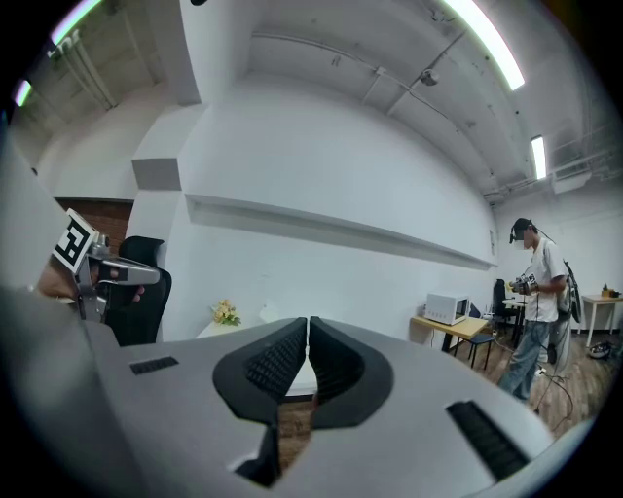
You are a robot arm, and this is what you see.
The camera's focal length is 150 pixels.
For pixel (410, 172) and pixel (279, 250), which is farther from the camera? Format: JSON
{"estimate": "pixel (410, 172)"}

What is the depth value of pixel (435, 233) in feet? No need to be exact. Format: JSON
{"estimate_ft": 4}

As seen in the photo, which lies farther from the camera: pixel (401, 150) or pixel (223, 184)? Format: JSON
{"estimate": "pixel (401, 150)"}

